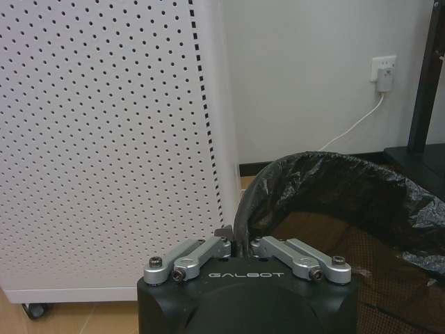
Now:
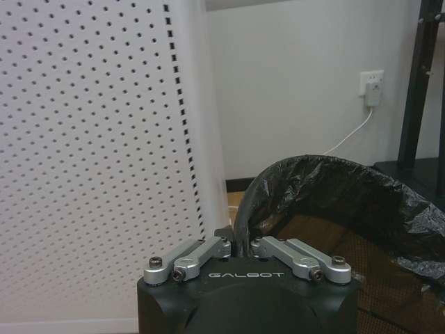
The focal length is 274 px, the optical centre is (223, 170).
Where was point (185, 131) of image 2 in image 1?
[206, 123]
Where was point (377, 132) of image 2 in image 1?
[388, 118]
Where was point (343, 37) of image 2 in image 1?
[356, 23]
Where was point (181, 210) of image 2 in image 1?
[202, 195]
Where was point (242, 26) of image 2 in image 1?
[254, 14]
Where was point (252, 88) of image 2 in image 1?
[263, 75]
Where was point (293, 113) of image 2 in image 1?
[304, 100]
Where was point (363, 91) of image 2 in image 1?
[375, 76]
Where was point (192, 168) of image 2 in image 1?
[212, 157]
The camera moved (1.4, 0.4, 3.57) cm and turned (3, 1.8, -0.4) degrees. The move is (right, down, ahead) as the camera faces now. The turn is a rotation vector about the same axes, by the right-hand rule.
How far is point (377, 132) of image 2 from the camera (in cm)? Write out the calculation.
Match in image 1: (388, 118)
Lens distortion: small
Corrected for the turn = (388, 118) rotated by (-3, -1.8, 0.4) degrees = (375, 135)
Disparity in y = 135 - 132 = 3 px, too small to triangulate
Estimated depth ≈ 104.7 cm
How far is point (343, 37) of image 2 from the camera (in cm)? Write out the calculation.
Match in image 1: (356, 23)
Lens distortion: small
Corrected for the turn = (356, 23) rotated by (-3, -1.8, 0.4) degrees = (343, 44)
Disparity in y = 44 - 37 = 7 px, too small to triangulate
Estimated depth ≈ 92.2 cm
